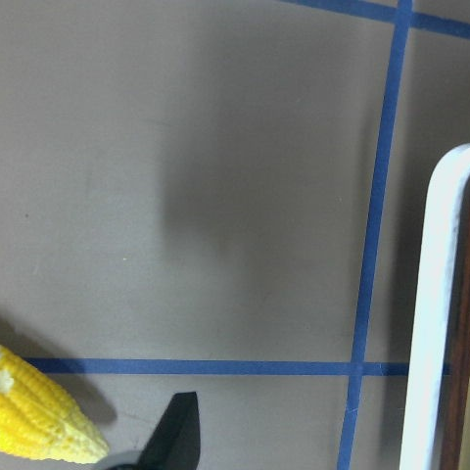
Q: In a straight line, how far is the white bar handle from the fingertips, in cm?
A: 9.1
